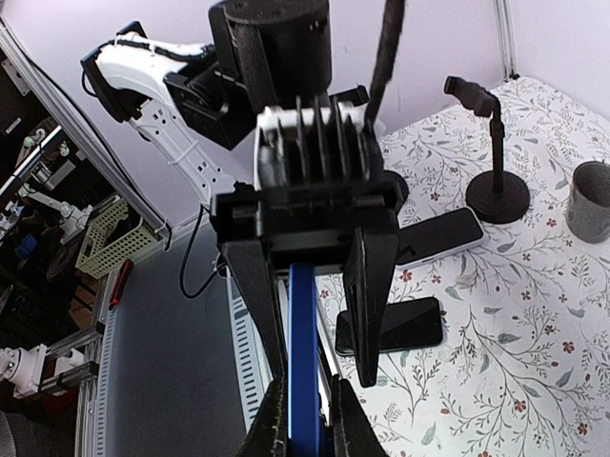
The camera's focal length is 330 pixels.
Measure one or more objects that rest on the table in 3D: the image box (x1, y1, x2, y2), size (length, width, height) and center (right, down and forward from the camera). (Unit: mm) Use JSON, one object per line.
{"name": "black phone stand", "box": [444, 76, 531, 224], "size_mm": [110, 97, 215], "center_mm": [275, -111, 395]}

